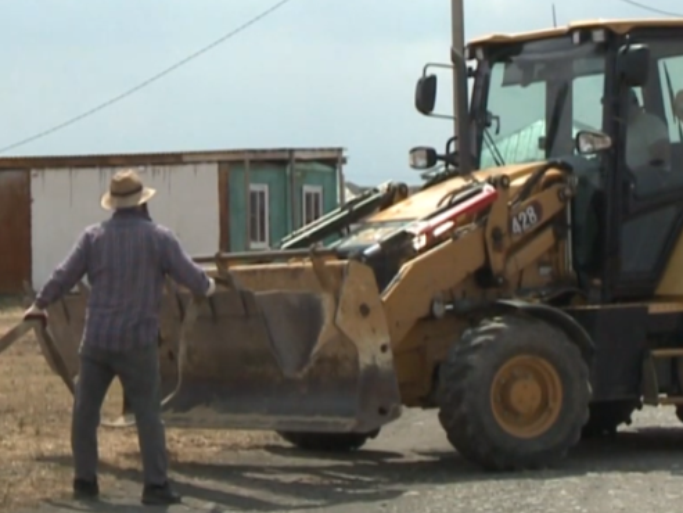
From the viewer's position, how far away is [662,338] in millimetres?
12314

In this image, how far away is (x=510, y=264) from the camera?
465 inches

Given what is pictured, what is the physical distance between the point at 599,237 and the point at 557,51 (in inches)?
53.6

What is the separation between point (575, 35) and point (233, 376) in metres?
3.38

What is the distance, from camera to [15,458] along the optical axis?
454 inches

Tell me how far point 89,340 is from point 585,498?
9.30 feet

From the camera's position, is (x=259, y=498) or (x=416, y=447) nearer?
(x=259, y=498)

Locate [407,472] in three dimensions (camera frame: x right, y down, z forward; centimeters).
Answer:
(41, 134, 1129)

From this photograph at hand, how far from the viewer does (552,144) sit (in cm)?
1259

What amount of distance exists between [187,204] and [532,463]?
2566 cm

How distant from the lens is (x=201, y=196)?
118ft

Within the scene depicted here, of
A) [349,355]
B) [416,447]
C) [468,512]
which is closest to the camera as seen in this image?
[468,512]

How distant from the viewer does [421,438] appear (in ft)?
44.5

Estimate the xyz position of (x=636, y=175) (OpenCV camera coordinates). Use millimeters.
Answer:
(1976, -548, 12354)

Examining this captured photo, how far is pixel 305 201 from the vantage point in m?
38.8

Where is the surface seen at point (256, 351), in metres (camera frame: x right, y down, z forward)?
(-0.53, 0.60, 11.34)

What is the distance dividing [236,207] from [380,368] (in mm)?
25917

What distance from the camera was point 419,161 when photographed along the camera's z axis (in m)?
13.5

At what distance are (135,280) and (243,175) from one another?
26.6m

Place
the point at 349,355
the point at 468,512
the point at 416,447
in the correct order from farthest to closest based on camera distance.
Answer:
the point at 416,447, the point at 349,355, the point at 468,512

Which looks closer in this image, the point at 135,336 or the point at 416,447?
the point at 135,336

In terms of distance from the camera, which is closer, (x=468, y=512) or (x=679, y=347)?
(x=468, y=512)

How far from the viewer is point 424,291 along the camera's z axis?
11.2 m
